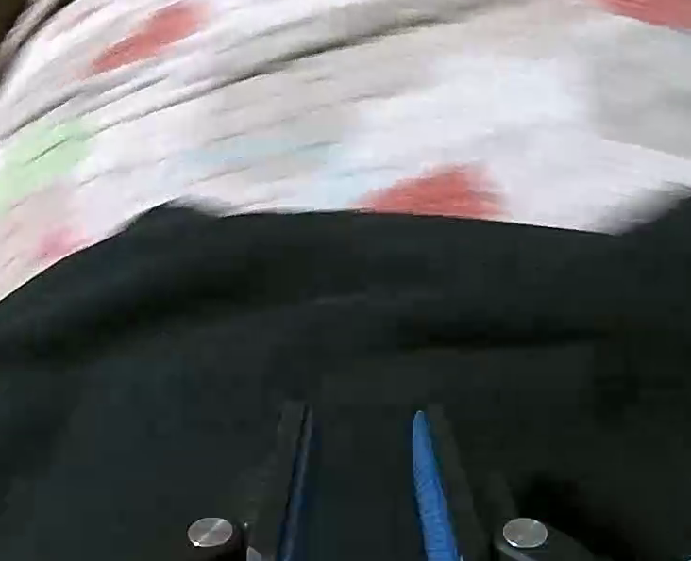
**30 centimetres: is the black pants at <368, 355> farther than that from the camera? Reply YES or NO.**
NO

**20 centimetres: is the quilt at <328, 73> farther than that from the camera? Reply YES or NO.**
YES

**50 centimetres: is pixel <650, 41> farther than that from the camera? Reply YES or NO.**
NO

**40 centimetres: is pixel <516, 148> farther than that from the camera? Reply YES or NO.**
NO

**48 centimetres: is pixel <344, 100> farther than that from the camera? Reply YES or NO.**
NO

**10 centimetres: is pixel <159, 321> farther than that from the camera? Reply YES or NO.**
YES

